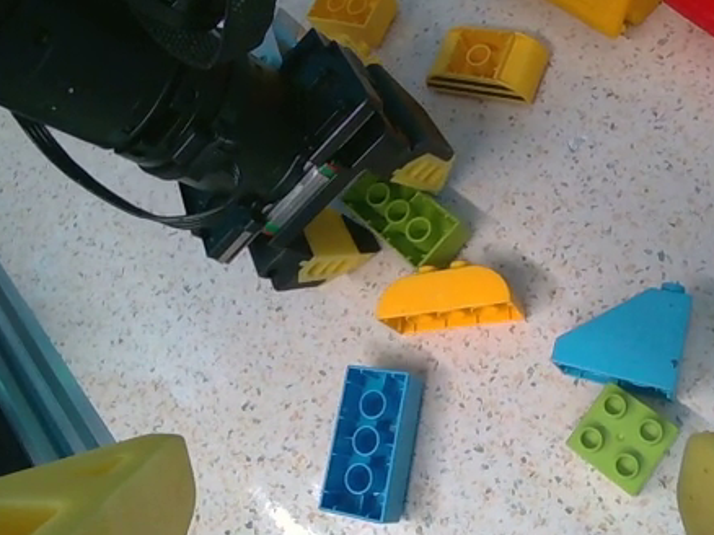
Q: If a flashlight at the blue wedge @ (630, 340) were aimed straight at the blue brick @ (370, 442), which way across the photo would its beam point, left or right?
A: left
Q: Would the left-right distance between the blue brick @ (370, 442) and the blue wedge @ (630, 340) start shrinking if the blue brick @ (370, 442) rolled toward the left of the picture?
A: no
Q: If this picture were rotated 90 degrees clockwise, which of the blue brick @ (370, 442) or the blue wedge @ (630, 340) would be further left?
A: the blue brick
